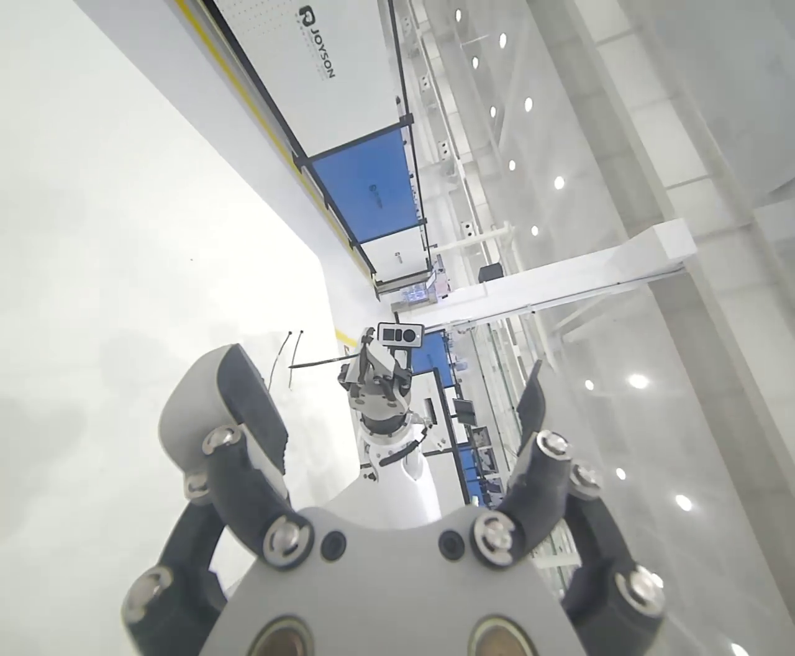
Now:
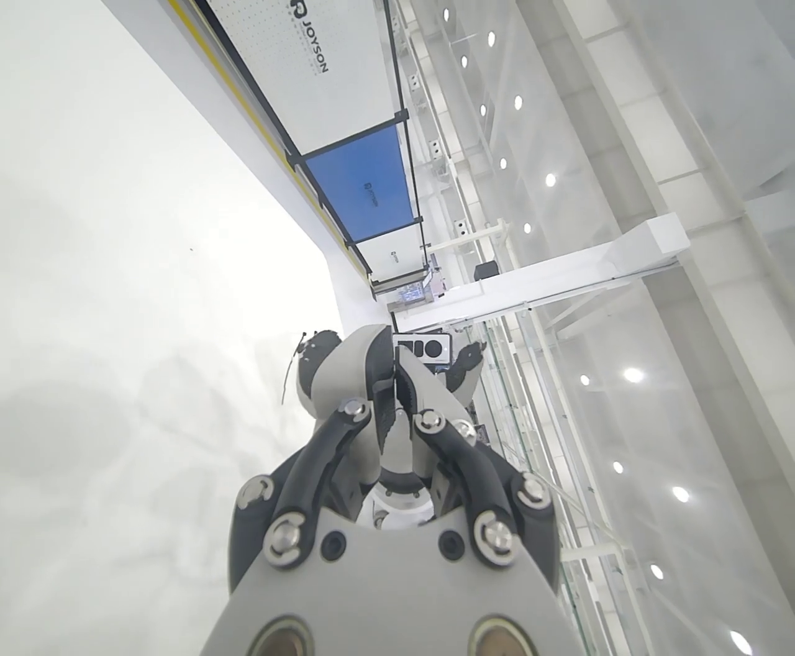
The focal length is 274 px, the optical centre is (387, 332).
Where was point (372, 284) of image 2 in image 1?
[376, 284]
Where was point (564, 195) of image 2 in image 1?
[572, 199]
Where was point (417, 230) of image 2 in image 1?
[421, 231]
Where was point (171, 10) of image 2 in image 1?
[186, 20]
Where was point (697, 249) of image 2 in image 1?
[705, 255]
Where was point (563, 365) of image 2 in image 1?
[567, 369]
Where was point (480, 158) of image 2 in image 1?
[489, 159]
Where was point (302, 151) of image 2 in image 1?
[308, 154]
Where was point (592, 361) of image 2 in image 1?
[597, 366]
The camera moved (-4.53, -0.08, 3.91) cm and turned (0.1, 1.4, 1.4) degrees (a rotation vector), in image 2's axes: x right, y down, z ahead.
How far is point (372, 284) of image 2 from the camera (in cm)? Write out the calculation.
In image 1: (376, 284)
Lens distortion: small
Without the rotation = (376, 284) rotated by (-0.1, -1.4, -1.4) degrees = (368, 285)
Shift in x = 368 - 372 = -4 px, too small to triangulate
Depth by eye: about 367.8 cm
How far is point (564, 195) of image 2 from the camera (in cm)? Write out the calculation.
In image 1: (572, 199)
Lens distortion: small
Without the rotation = (572, 199) rotated by (-0.1, -1.4, -1.4) degrees = (559, 197)
Shift in x = 559 - 564 = -5 px, too small to triangulate
Depth by eye: about 359.2 cm
